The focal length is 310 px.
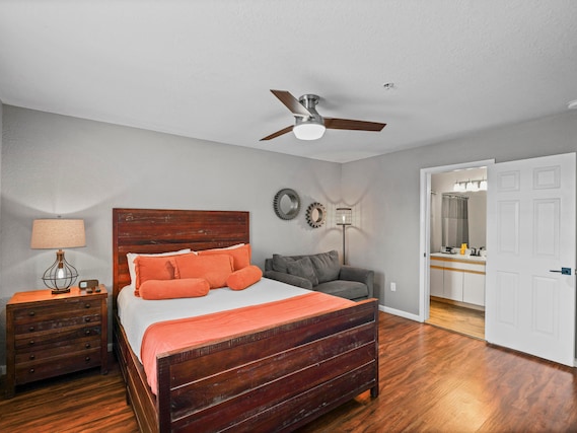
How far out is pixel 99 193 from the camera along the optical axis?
3.29 metres

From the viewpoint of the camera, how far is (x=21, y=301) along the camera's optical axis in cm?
254

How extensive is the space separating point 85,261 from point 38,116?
1467 mm

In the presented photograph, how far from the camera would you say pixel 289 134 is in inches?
148

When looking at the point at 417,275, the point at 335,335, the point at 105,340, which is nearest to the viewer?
the point at 335,335

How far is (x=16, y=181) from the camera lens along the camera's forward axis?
288 centimetres

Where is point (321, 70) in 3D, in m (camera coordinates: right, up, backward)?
(0.23, 1.02, -2.18)

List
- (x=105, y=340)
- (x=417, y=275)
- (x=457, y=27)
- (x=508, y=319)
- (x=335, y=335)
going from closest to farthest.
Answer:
(x=457, y=27) → (x=335, y=335) → (x=105, y=340) → (x=508, y=319) → (x=417, y=275)

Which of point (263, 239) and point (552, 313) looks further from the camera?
point (263, 239)

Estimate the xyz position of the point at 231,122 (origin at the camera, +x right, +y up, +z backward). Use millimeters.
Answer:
(-604, 1002, -3325)

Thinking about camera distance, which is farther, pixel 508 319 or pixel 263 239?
pixel 263 239

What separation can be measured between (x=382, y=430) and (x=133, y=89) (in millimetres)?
3145

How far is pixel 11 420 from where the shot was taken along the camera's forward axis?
2214mm

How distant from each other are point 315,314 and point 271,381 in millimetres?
510

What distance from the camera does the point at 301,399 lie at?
6.67 ft

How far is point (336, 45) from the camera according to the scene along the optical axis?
1877 mm

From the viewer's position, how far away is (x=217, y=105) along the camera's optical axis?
288 centimetres

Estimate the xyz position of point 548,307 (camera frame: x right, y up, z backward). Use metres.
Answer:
(2.62, -0.92, -3.19)

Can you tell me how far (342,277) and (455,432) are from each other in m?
2.79

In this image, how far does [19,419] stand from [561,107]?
5090 mm

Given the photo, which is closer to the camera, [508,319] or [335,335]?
[335,335]

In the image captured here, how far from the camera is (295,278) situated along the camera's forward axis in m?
3.92

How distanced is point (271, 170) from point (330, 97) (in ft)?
7.08
